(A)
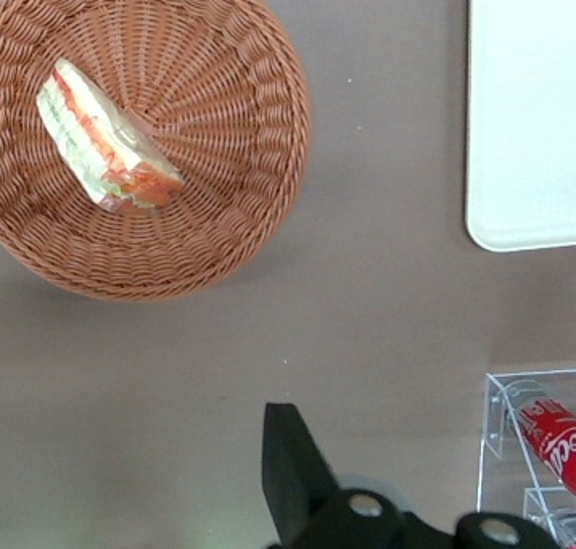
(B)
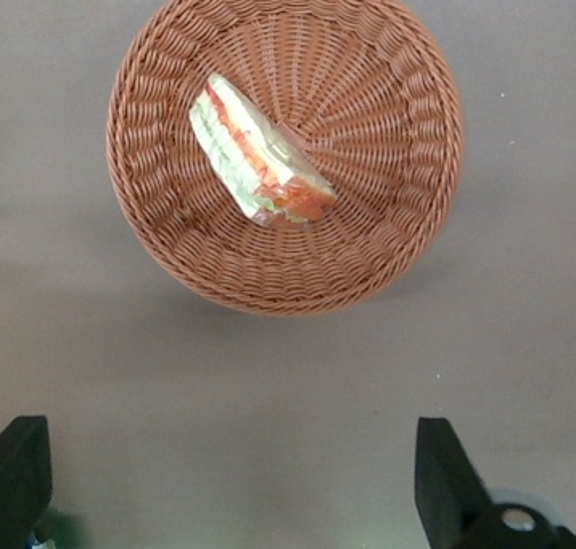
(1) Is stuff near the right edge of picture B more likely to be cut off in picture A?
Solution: No
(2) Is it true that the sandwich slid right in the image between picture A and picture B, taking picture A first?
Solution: Yes
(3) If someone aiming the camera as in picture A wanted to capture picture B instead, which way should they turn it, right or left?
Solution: Left
